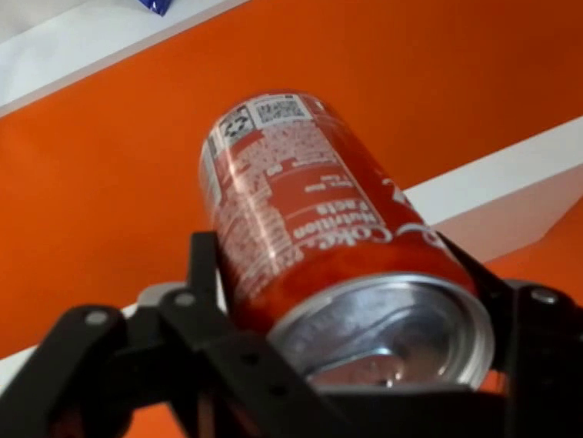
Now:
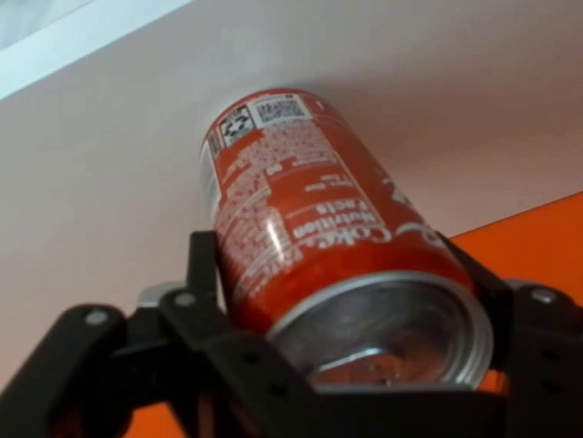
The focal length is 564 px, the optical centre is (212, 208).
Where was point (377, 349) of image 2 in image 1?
moved
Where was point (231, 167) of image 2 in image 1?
moved
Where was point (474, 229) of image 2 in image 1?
hidden
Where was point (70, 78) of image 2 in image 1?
hidden
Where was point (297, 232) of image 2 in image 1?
moved
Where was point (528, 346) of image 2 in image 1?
on the gripper
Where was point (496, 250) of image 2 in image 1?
hidden
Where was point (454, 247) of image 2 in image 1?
on the gripper
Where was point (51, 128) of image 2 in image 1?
hidden
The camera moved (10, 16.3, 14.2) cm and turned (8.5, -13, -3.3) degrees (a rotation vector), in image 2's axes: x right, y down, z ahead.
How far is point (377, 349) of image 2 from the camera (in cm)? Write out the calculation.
Match in image 1: it moved, so can't triangulate
Depth ≈ 12.3 cm
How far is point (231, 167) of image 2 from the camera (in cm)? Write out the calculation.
Match in image 1: it moved, so can't triangulate
Depth ≈ 16.2 cm
